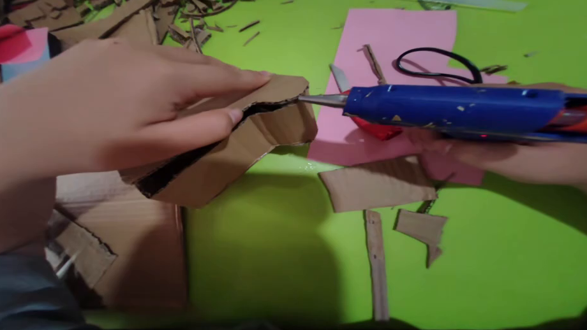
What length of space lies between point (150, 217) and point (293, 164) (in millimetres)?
168

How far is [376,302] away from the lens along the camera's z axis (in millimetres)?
202

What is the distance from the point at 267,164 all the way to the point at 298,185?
42 millimetres

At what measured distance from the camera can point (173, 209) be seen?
0.186 m

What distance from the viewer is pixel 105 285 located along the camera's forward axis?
0.575 feet

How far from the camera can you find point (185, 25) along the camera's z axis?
20.3cm

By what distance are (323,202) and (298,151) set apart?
69mm

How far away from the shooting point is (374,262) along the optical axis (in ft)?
0.671

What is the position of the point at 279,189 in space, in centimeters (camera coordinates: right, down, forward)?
(-1.5, 3.2, 20.4)

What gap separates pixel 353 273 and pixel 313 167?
13.2cm

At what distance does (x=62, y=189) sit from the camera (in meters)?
0.179

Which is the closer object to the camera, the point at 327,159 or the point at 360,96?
the point at 360,96

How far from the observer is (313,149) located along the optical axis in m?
0.209

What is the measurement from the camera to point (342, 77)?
0.215 meters

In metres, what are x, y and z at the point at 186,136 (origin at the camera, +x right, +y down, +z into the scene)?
(-0.049, -0.018, 0.084)

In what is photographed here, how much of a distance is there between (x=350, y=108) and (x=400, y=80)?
15.0cm

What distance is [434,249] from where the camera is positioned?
212mm

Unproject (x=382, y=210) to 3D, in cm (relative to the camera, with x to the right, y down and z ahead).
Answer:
(7.8, 5.5, 21.1)

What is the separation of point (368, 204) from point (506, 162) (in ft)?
0.325
